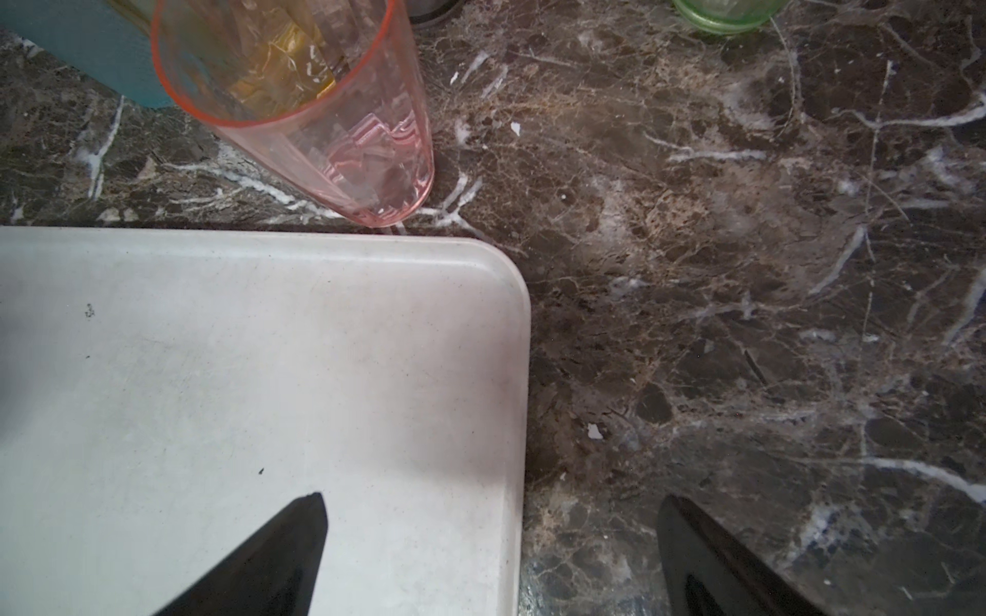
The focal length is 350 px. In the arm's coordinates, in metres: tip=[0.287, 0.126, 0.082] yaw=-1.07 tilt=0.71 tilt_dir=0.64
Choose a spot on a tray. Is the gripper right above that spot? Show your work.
Tray: pixel (227, 373)
Going straight down, the gripper lands at: (506, 471)
Error right in the image ≈ -0.148 m
Error up in the image ≈ 0.042 m
Image right, in the arm's axes = (cos(yaw), sin(yaw)) = (cos(-1.07), sin(-1.07)) = (0.480, -0.877)
Image up, in the arm's axes = (-sin(yaw), cos(yaw)) = (0.877, 0.480)
Move = error right · image right + error up · image up = -0.148 · (0.480, -0.877) + 0.042 · (0.877, 0.480) = (-0.034, 0.150) m
Goal = tip + move = (0.287, 0.126) + (-0.034, 0.150) = (0.253, 0.276) m
Length of the move = √((-0.034)² + 0.150²) = 0.154 m
Lined up (within 0.02 m)? 0.154 ≥ 0.02, so no
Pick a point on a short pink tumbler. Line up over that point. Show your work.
Short pink tumbler: pixel (334, 142)
Going straight down, the gripper lands at: (506, 471)
Error right in the image ≈ -0.053 m
Error up in the image ≈ 0.108 m
Image right, in the arm's axes = (cos(yaw), sin(yaw)) = (cos(-1.07), sin(-1.07)) = (0.480, -0.877)
Image up, in the arm's axes = (-sin(yaw), cos(yaw)) = (0.877, 0.480)
Move = error right · image right + error up · image up = -0.053 · (0.480, -0.877) + 0.108 · (0.877, 0.480) = (0.069, 0.098) m
Goal = tip + move = (0.287, 0.126) + (0.069, 0.098) = (0.356, 0.224) m
Length of the move = √(0.069² + 0.098²) = 0.120 m
Lined up to begin with (within 0.02 m)? 0.120 ≥ 0.02, so no
